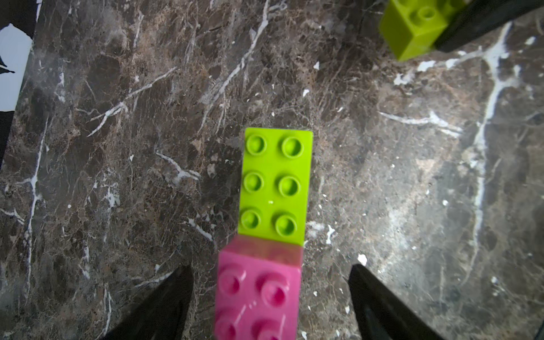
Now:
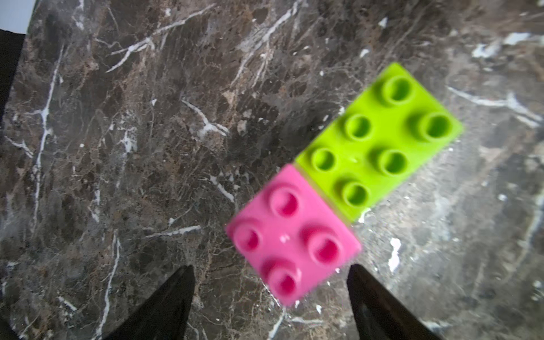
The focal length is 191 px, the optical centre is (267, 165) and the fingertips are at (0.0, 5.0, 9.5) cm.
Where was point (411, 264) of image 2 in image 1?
[380, 277]
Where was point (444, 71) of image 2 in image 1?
[374, 100]
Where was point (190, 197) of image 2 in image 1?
[172, 241]
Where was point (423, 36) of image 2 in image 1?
[351, 73]
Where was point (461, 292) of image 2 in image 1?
[429, 297]
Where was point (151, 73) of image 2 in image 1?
[127, 132]
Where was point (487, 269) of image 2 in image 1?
[447, 272]
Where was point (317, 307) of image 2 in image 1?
[302, 334]
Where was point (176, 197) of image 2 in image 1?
[159, 243]
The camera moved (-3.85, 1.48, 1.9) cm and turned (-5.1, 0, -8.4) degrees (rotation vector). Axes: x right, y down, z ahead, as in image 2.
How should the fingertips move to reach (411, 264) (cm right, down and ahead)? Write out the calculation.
In image 1: (380, 277)
Lens distortion: small
With the camera's turn undone = (380, 277) rotated by (5.1, 0, 8.4) degrees = (359, 270)
Shift in x = 359 − 411 = -52 px
Pixels from centre = 359 − 267 = 92 px
Depth = (focal length × move right − pixels from centre × move ahead) / shift = (191 × (-3.85) − 92 × 1.9) / (-52) = (-735.35 − 174.8) / (-52) = -910.15 / (-52) = 17.5 cm
Right of the camera ≈ 13.3 cm
Down from the camera ≈ 8.5 cm
From the fingertips = (right, down, depth) − fingertips = (13.3, 8.5, 17.5) − (0.0, 5.0, 9.5) = (13.3, 3.5, 8.0) cm
Would closing now pinch that exact spot? no
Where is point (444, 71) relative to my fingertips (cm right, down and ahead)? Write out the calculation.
In image 1: (374, 100)
Lens distortion: small
With the camera's turn undone = (374, 100) rotated by (5.1, 0, 8.4) degrees = (387, 98)
Shift in x = 387 − 444 = -57 px
Pixels from centre = 387 − 267 = 120 px
Depth = (focal length × move right − pixels from centre × move ahead) / shift = (191 × (-3.85) − 120 × 1.9) / (-57) = (-735.35 − 228) / (-57) = -963.35 / (-57) = 16.9 cm
Right of the camera ≈ 15.8 cm
Down from the camera ≈ -7.7 cm
From the fingertips = (right, down, depth) − fingertips = (15.8, -7.7, 16.9) − (0.0, 5.0, 9.5) = (15.8, -12.7, 7.4) cm
Would closing now pinch that exact spot? no
